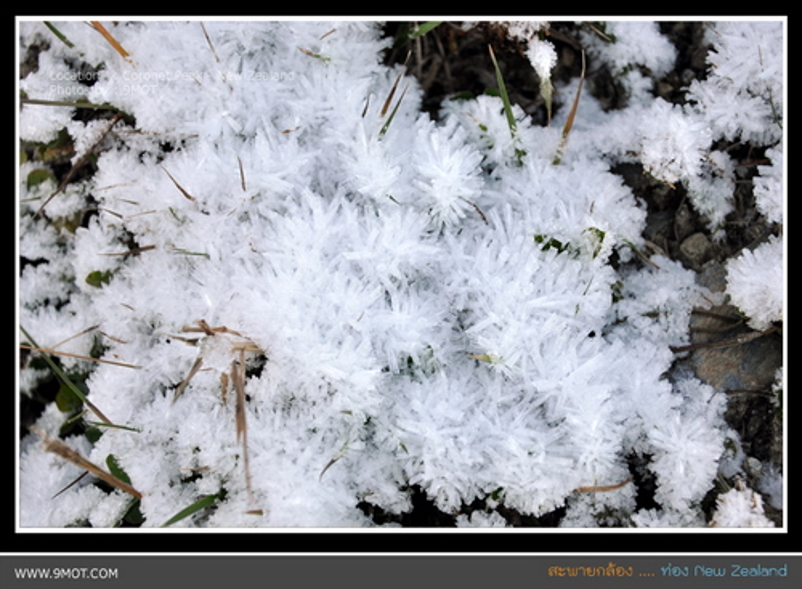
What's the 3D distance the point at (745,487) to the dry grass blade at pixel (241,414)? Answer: My estimate is 19.7 centimetres.
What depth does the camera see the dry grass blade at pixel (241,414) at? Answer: It's 28.2 centimetres away.
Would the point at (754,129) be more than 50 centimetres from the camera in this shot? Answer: No
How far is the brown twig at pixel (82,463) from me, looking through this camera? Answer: Looks like 29.6 centimetres.
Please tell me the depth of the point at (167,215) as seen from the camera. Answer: I'd say 32.2 centimetres.
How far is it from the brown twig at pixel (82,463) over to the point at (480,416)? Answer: Best guess: 15.3 centimetres.
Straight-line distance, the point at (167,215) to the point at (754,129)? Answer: About 24.7 centimetres.
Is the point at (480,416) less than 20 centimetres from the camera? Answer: No
